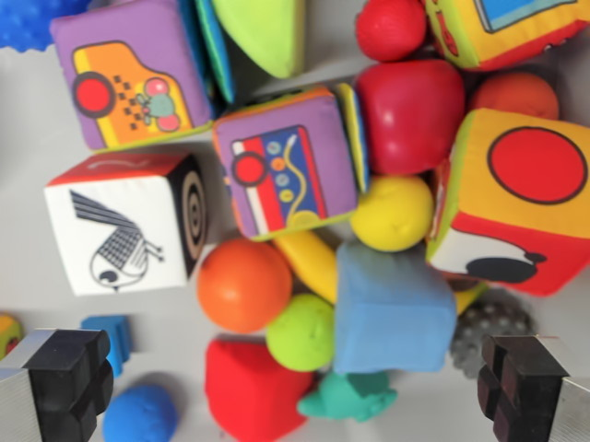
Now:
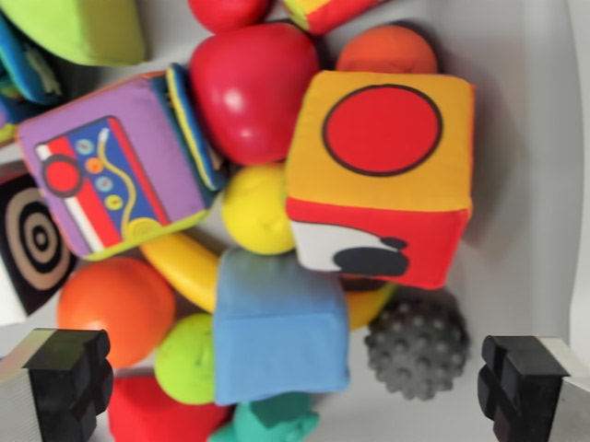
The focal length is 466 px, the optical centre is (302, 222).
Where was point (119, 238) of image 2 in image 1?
[283, 225]
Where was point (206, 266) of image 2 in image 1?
[326, 255]
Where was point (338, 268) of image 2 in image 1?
[466, 271]
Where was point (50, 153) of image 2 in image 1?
[243, 149]
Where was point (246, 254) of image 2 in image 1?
[365, 249]
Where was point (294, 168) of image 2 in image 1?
[464, 187]
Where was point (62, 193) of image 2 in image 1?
[245, 183]
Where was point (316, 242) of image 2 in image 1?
[462, 249]
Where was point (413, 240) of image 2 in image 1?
[553, 258]
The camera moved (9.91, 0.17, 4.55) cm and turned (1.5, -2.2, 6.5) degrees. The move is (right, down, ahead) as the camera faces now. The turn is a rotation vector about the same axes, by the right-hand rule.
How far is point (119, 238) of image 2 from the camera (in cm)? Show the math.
In image 1: (283, 225)
Lens distortion: small
Corrected for the turn = (283, 225) rotated by (-1.5, 2.2, -6.5) degrees = (302, 238)
Shift in x = 302 − 119 = 183 px
Pixels from centre = 302 − 302 = 0 px
Depth = (focal length × move right − pixels from centre × move ahead) ÷ shift = (466 × 9.91 − 0 × 4.55) ÷ 183 = (4618.06 − 0) ÷ 183 = 4618.06 ÷ 183 = 25.2 cm
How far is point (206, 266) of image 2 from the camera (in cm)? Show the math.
In image 1: (326, 255)
Lens distortion: small
Corrected for the turn = (326, 255) rotated by (-1.5, 2.2, -6.5) degrees = (348, 263)
Shift in x = 348 − 206 = 142 px
Pixels from centre = 348 − 302 = 46 px
Depth = (focal length × move right − pixels from centre × move ahead) ÷ shift = (466 × 9.91 − 46 × 4.55) ÷ 142 = (4618.06 − 209.3) ÷ 142 = 4408.76 ÷ 142 = 31.0 cm
